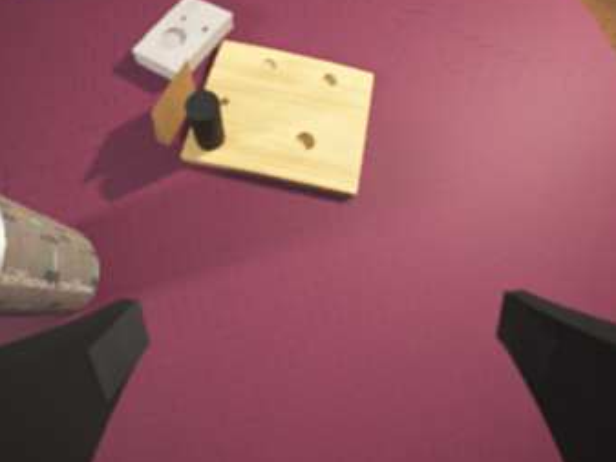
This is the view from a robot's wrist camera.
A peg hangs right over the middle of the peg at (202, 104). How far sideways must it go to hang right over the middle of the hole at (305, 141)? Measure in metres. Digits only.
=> 0.07
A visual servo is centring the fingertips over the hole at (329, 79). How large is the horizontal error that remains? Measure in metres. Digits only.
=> 0.19
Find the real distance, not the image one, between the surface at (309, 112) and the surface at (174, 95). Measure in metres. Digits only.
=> 0.10
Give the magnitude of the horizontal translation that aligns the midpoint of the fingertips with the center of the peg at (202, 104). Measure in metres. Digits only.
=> 0.14
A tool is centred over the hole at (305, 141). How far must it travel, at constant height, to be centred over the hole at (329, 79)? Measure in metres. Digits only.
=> 0.06
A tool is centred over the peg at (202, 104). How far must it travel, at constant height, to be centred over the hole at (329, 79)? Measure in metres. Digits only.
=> 0.11
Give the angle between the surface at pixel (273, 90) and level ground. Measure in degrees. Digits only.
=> 0
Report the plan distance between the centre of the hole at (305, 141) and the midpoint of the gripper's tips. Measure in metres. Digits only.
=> 0.13
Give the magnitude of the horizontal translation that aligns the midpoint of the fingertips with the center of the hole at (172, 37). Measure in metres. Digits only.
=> 0.24
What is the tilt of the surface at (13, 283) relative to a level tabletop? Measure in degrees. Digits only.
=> 90
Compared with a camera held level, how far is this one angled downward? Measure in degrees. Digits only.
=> 77
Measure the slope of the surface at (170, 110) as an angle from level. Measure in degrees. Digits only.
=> 90
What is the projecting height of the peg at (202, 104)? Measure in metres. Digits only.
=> 0.05
